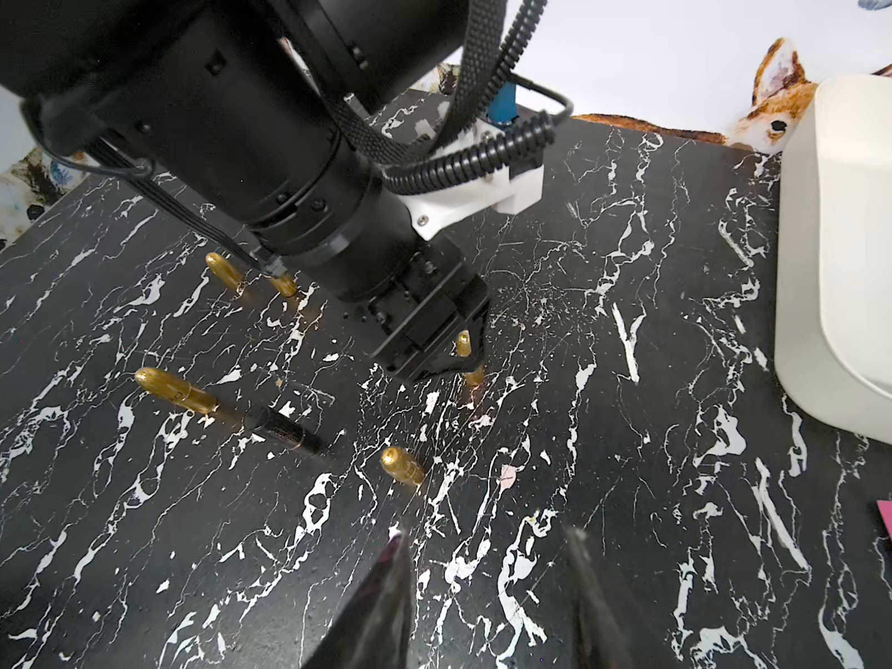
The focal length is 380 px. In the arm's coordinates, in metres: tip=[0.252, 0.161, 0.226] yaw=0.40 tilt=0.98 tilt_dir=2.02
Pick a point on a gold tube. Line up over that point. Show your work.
Gold tube: at (163, 384)
Spot straight below the gripper: (512, 562)
Error right in the picture ≈ -0.280 m
Error up in the picture ≈ 0.113 m
Picture right, in the arm's axes = (cos(yaw), sin(yaw)) = (cos(0.40), sin(0.40)) = (0.921, 0.389)
Picture up, in the arm's axes = (-sin(yaw), cos(yaw)) = (-0.389, 0.921)
Move = error right × picture right + error up × picture up = -0.280 × (0.921, 0.389) + 0.113 × (-0.389, 0.921) = (-0.302, -0.005) m
Target = tip + move = (0.252, 0.161) + (-0.302, -0.005) = (-0.050, 0.156) m
Distance to move = √((-0.302)² + (-0.005)²) = 0.302 m
Lined up already (within 0.02 m)? 0.302 ≥ 0.02, so no
